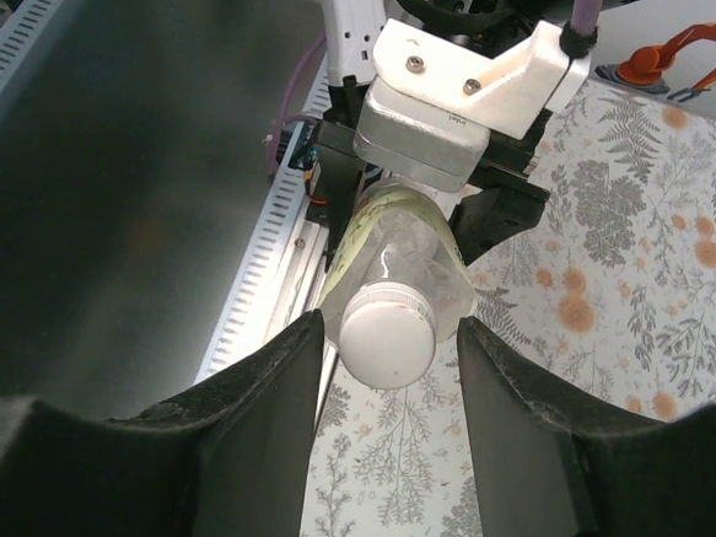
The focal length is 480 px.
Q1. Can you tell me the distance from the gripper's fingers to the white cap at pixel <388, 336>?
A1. Roughly 0.4 cm.

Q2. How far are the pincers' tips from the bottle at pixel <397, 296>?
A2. Roughly 1.0 cm.

